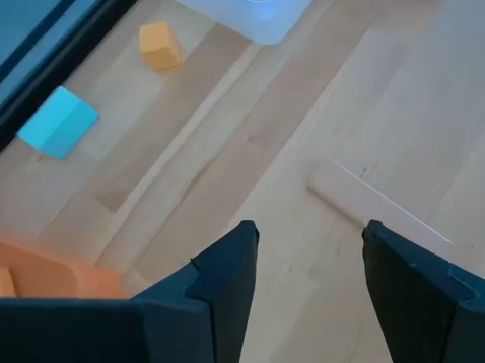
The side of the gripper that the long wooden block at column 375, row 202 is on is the right.
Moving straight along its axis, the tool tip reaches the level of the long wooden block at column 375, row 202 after 6.4 in.
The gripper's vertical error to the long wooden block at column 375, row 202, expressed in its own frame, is 2.2 in down.
